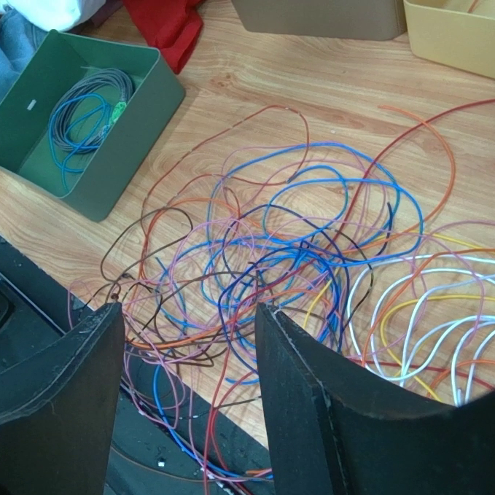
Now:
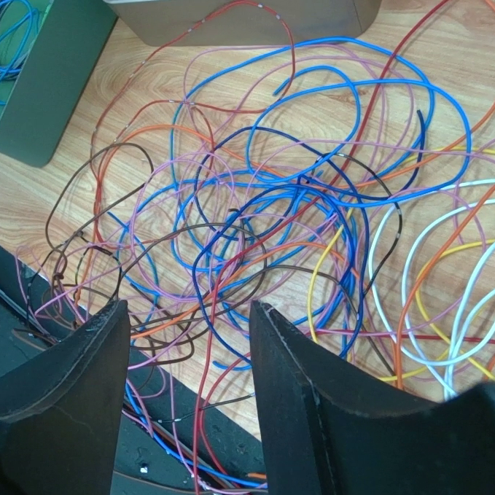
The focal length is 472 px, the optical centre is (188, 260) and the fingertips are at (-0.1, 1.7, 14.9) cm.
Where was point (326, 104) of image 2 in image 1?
[324, 193]
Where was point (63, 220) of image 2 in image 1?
[113, 264]
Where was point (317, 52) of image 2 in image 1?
[320, 156]
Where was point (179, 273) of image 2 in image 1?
[205, 310]
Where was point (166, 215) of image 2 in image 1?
[197, 265]
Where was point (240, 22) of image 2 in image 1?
[266, 130]
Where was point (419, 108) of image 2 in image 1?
[389, 201]
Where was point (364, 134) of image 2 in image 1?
[349, 216]
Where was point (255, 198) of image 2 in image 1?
[267, 255]
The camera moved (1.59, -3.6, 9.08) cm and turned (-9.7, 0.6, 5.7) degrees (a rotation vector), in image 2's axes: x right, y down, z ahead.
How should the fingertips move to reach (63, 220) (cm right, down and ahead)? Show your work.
Same point in image 1: (113, 264)
Lens distortion: small
Without the rotation = (113, 264) rotated by (9.7, -0.6, -5.7) degrees = (104, 191)
Disparity in x = 104 − 63 = 41 px
Pixels from centre = 104 − 188 = -84 px
Depth = (focal length × move right − pixels from centre × move ahead) / disparity = (472 × 1.59 − (-84) × 9.08) / 41 = (750.48 − (-762.72)) / 41 = 1513.2 / 41 = 36.9 cm
Right of the camera = (x − centre x) × depth / focal length = (63 − 188) × 36.9 / 472 = -9.8 cm
Down from the camera = (y − centre y) × depth / focal length = (220 − 260) × 36.9 / 472 = -3.1 cm
Offset = (right, down, depth) − fingertips = (-9.8, -3.1, 36.9) − (-0.1, 1.7, 14.9) = (-9.7, -4.8, 22.0) cm
Between the fingers? no
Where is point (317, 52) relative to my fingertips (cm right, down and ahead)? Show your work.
Same point in image 1: (320, 156)
Lens distortion: small
Without the rotation = (320, 156) rotated by (9.7, -0.6, -5.7) degrees = (306, 55)
Disparity in x = 306 − 317 = -11 px
Pixels from centre = 306 − 188 = 118 px
Depth = (focal length × move right − pixels from centre × move ahead) / disparity = (472 × 1.59 − 118 × 9.08) / (-11) = (750.48 − 1071.44) / (-11) = -320.96 / (-11) = 29.2 cm
Right of the camera = (x − centre x) × depth / focal length = (317 − 188) × 29.2 / 472 = 8.0 cm
Down from the camera = (y − centre y) × depth / focal length = (52 − 260) × 29.2 / 472 = -12.9 cm
Offset = (right, down, depth) − fingertips = (8.0, -12.9, 29.2) − (-0.1, 1.7, 14.9) = (8.1, -14.6, 14.3) cm
Between the fingers? no
